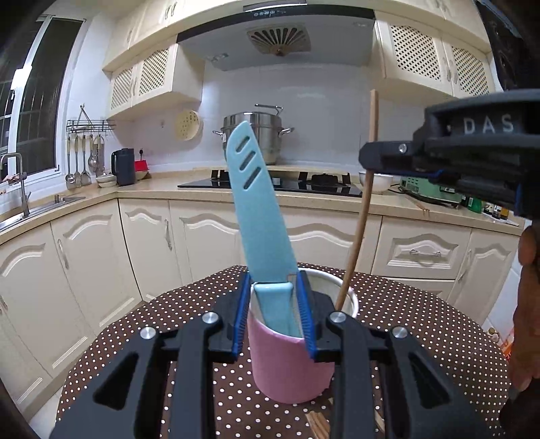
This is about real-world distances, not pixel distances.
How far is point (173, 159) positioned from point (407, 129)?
5.235 feet

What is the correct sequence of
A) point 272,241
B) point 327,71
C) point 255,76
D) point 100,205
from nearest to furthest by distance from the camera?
point 272,241 → point 100,205 → point 327,71 → point 255,76

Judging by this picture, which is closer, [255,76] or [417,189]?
[417,189]

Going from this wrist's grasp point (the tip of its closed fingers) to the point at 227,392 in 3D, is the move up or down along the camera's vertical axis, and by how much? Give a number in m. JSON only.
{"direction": "down", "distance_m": 0.125}

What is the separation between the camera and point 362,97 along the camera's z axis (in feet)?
3.080

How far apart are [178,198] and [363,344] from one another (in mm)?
824

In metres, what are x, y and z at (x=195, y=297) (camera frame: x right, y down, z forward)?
(-0.117, 0.108, 0.290)

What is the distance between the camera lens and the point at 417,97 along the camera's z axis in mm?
729

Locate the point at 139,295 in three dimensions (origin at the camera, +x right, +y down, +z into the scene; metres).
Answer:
(-0.844, 0.449, 1.083)

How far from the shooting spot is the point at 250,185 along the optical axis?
0.378 feet

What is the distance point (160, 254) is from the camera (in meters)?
0.900

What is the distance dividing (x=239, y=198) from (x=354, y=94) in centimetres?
121.6

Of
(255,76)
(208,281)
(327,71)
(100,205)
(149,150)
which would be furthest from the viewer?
(149,150)

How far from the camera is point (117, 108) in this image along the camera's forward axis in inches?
40.62

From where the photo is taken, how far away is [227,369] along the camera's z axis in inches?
6.93

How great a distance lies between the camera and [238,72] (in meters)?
1.069

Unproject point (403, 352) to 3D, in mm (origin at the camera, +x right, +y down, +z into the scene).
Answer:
(44, 42, 49)

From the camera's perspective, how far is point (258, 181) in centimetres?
11.5

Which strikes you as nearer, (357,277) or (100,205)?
(357,277)

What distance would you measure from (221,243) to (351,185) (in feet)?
2.037

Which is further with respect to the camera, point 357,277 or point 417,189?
point 417,189

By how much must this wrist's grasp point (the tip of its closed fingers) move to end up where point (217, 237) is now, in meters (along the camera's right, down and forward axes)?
(-0.206, 0.011, 0.640)

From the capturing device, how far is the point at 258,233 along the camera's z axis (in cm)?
11.4

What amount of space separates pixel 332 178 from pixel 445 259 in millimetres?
587

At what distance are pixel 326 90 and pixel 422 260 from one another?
101.0 centimetres

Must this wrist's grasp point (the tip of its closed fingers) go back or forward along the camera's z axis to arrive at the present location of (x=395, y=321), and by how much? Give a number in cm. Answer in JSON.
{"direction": "forward", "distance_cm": 10.2}

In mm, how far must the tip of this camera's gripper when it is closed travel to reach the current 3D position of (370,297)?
237
